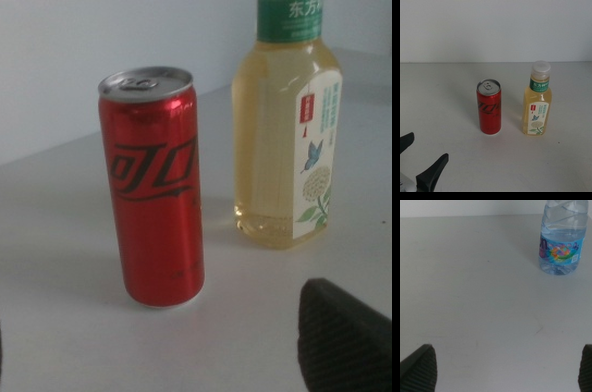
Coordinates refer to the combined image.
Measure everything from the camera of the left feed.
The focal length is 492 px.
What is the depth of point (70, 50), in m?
0.573
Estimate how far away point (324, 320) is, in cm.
10.4
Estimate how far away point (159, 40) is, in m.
0.631
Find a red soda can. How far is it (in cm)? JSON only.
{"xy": [155, 187], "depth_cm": 28.2}
